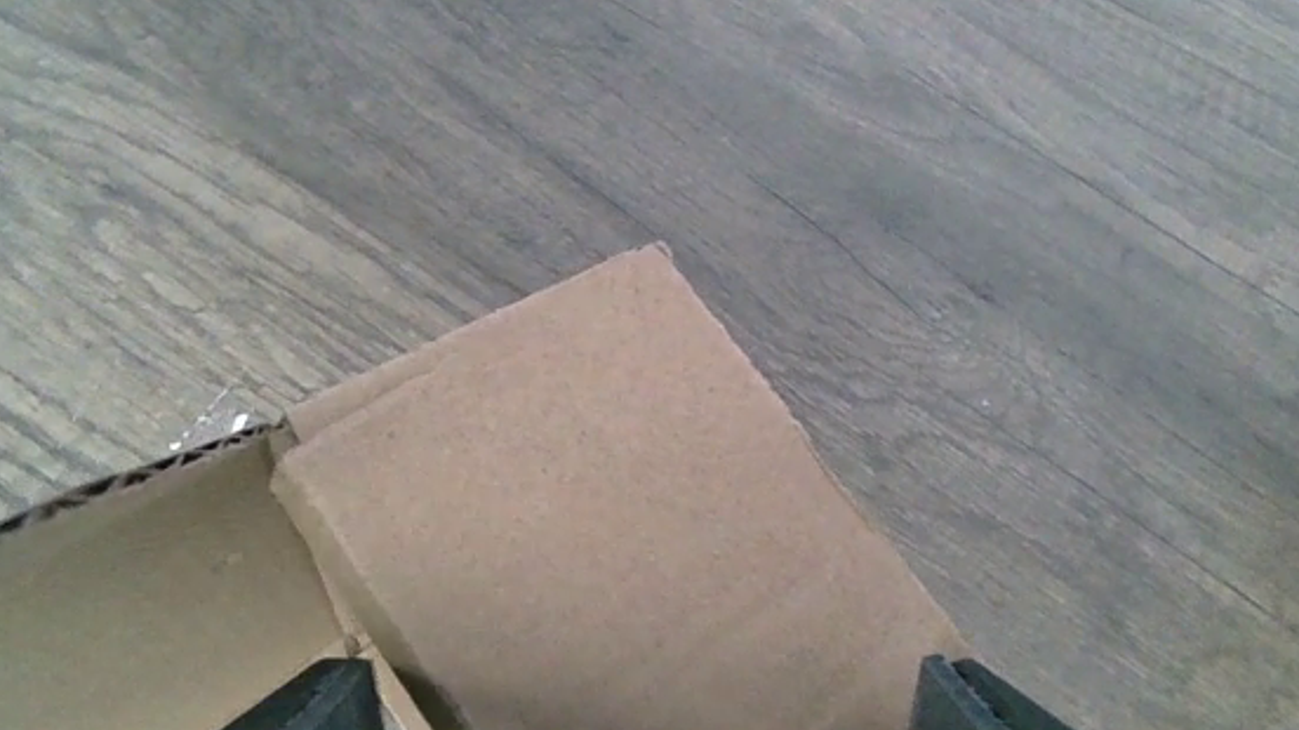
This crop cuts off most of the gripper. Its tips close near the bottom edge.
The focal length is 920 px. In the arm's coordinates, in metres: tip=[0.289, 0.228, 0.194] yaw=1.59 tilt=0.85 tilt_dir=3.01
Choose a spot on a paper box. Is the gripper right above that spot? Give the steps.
Paper box: pixel (643, 636)
Where the gripper would land: (646, 715)
Gap right in the image ~ -0.001 m
Gap up in the image ~ 0.007 m
Image right, in the arm's axes = (cos(yaw), sin(yaw)) = (cos(1.59), sin(1.59)) = (-0.019, 1.000)
Image up, in the arm's axes = (-sin(yaw), cos(yaw)) = (-1.000, -0.019)
Move = gap right * image right + gap up * image up = -0.001 * (-0.019, 1.000) + 0.007 * (-1.000, -0.019) = (-0.007, -0.001) m
Goal = tip + move = (0.289, 0.228) + (-0.007, -0.001) = (0.282, 0.227) m
Distance to move = sqrt((-0.007)**2 + (-0.001)**2) = 0.007 m
Lined up (within 0.02 m)? 0.007 < 0.02, so yes
